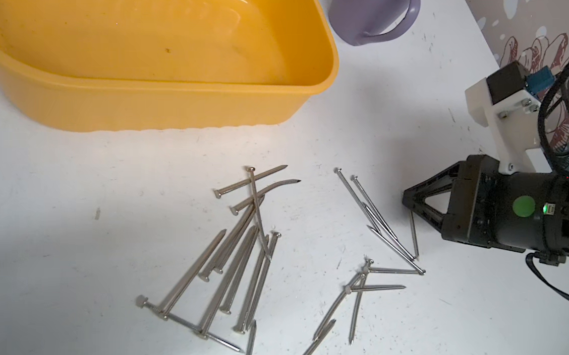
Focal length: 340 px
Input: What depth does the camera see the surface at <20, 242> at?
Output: 19.8 cm.
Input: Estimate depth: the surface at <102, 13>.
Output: 28.5 cm.
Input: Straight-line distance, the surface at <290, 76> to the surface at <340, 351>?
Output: 24.3 cm.
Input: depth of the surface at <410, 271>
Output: 32.4 cm.
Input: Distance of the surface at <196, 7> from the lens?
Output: 33.5 cm.
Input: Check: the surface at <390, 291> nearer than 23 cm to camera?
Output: No.
